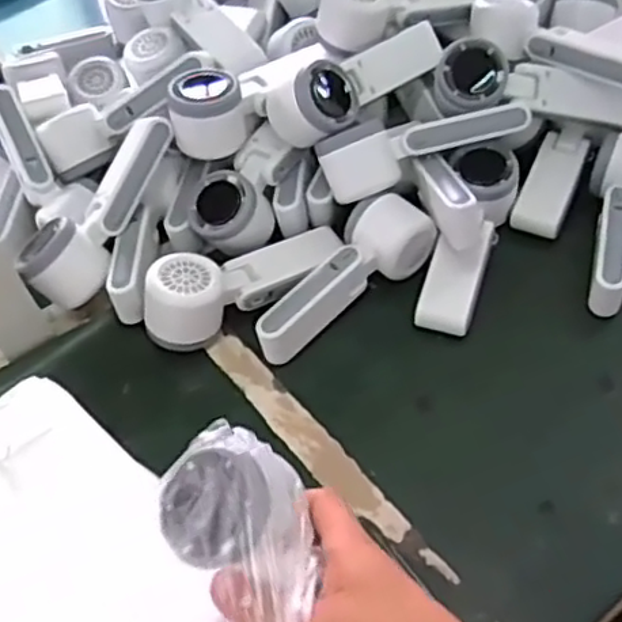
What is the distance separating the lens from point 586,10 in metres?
0.716

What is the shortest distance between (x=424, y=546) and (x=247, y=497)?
0.176 m

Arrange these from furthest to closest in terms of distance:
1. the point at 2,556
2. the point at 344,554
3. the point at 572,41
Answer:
the point at 572,41, the point at 2,556, the point at 344,554

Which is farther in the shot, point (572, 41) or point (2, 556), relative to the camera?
point (572, 41)

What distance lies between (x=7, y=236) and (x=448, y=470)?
1.353 feet

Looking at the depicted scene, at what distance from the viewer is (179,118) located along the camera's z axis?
2.072 feet

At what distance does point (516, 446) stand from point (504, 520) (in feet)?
0.186

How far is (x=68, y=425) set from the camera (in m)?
0.531

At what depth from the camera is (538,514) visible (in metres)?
0.517

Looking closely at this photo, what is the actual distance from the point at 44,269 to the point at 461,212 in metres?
0.320

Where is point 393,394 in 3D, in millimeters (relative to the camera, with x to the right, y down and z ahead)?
(60, 59, 573)

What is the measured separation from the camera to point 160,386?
0.600m

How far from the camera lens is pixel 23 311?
23.45 inches

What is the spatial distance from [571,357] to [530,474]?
0.328 feet

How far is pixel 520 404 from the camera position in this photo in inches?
22.21

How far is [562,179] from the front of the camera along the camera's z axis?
0.659 meters

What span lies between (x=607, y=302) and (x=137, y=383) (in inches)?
14.14

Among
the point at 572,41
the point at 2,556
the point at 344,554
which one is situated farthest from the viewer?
the point at 572,41

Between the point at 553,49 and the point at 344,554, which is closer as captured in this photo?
the point at 344,554

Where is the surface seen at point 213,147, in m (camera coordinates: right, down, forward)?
(-0.079, -0.135, 0.650)

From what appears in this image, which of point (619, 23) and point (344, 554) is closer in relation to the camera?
point (344, 554)

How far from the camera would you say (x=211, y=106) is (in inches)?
24.39

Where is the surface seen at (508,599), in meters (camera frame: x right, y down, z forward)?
(0.119, 0.173, 0.480)
